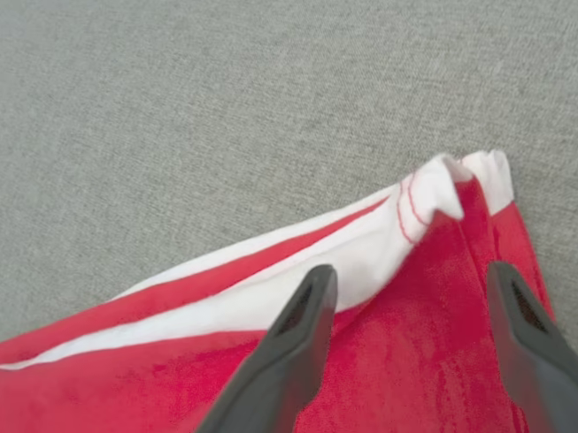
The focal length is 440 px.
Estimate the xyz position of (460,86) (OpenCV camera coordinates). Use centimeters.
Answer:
(6.1, -4.8, 15.1)

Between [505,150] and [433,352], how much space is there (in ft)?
0.23

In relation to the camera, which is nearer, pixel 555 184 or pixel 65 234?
pixel 555 184

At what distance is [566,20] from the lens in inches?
4.98

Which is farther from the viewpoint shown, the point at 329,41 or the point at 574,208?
the point at 329,41

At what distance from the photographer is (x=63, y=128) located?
0.915 feet

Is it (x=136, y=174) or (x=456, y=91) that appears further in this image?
(x=136, y=174)

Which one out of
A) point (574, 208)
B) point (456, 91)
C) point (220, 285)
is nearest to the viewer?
point (574, 208)

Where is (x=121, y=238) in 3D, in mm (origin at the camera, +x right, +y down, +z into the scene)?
(-75, 11, 225)

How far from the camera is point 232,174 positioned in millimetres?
197

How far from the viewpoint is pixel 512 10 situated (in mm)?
136

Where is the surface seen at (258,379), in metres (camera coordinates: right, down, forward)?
(-0.005, 0.028, 0.077)

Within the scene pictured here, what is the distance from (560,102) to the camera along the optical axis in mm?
128

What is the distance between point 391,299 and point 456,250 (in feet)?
0.09

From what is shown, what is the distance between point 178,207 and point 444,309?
0.13 meters

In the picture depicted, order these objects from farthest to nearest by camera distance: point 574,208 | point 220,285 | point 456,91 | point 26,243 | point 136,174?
point 26,243
point 136,174
point 220,285
point 456,91
point 574,208

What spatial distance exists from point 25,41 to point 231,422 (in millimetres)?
351

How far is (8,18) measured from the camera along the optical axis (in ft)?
1.22

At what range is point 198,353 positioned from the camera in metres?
0.17

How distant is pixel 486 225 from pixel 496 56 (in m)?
0.07

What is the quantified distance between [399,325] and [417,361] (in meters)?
0.01

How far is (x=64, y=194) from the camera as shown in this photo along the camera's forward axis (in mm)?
260

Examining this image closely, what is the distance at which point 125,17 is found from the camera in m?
0.28
